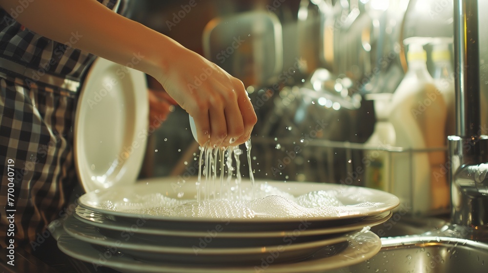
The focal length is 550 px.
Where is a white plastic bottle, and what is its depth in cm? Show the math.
Location: (416, 129)
Endpoints: (413, 212), (417, 37)
Apparent span = √((417 − 413)² + (212 − 37)²) = 175 px
True span ≈ 21.0 cm
Distance from the camera = focal length × true span ÷ apparent span = 550 × 21.0 ÷ 175 = 66.0 cm
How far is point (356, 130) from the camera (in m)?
0.786
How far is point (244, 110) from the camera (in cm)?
44.8
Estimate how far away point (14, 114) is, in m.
0.531
